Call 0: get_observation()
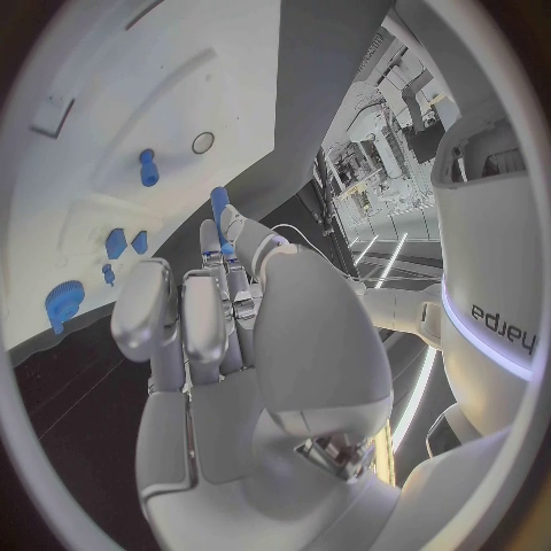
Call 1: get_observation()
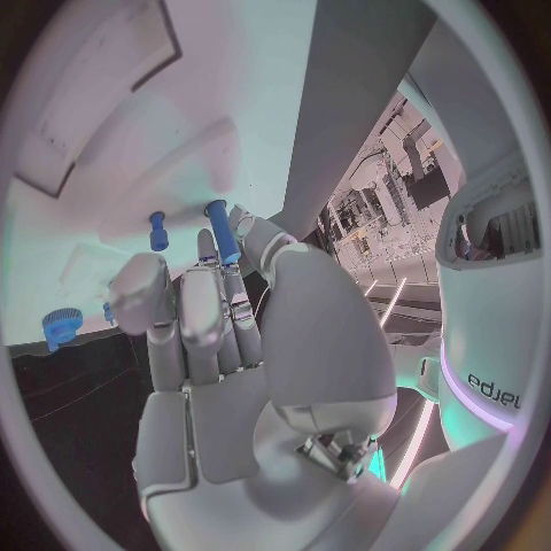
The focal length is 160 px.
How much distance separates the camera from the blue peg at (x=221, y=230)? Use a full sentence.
The range from the camera to the blue peg at (x=221, y=230) is 119 mm.
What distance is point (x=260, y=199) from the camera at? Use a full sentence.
The depth of point (x=260, y=199) is 174 mm.
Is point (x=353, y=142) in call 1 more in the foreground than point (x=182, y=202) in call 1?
No.
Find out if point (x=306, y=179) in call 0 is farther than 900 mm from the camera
No.
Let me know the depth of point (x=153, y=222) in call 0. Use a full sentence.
The estimated depth of point (x=153, y=222) in call 0 from the camera is 156 mm.
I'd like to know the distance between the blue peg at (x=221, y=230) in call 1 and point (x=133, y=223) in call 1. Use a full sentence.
The actual distance between the blue peg at (x=221, y=230) in call 1 and point (x=133, y=223) in call 1 is close to 69 mm.
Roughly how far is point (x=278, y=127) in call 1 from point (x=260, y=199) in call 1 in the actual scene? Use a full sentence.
The distance of point (x=278, y=127) in call 1 from point (x=260, y=199) in call 1 is about 82 mm.
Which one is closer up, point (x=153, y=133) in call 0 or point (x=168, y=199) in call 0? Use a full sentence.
For point (x=153, y=133) in call 0 versus point (x=168, y=199) in call 0, closer to the camera is point (x=153, y=133) in call 0.
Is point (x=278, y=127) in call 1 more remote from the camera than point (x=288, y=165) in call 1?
No.
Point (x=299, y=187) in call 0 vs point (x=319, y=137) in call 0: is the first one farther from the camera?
Yes.
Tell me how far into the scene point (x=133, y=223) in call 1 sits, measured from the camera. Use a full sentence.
The depth of point (x=133, y=223) in call 1 is 84 mm.
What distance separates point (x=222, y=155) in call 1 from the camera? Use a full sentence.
Point (x=222, y=155) in call 1 is at a depth of 90 mm.
